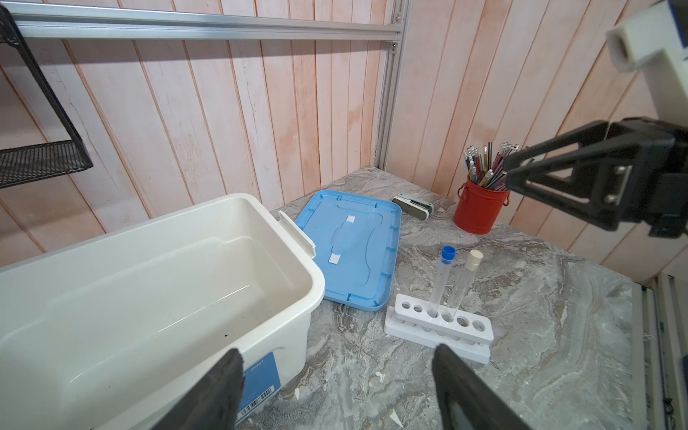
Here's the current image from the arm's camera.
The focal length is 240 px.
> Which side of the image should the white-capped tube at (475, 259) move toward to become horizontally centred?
Left.
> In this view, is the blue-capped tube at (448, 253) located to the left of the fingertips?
Nope.
